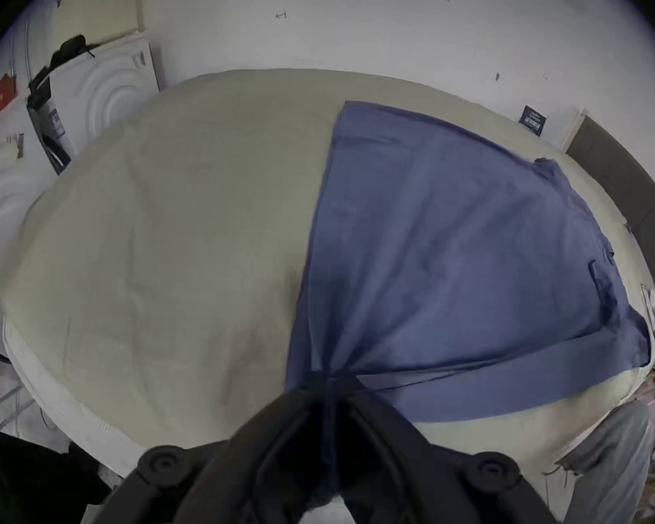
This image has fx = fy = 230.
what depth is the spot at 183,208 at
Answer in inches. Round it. Estimated at 7 inches.
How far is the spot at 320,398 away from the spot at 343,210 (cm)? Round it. Around 16 centimetres, point to point.
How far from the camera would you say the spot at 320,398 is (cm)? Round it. Close to 8 centimetres.
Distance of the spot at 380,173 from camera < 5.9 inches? no
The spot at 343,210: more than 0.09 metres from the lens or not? yes
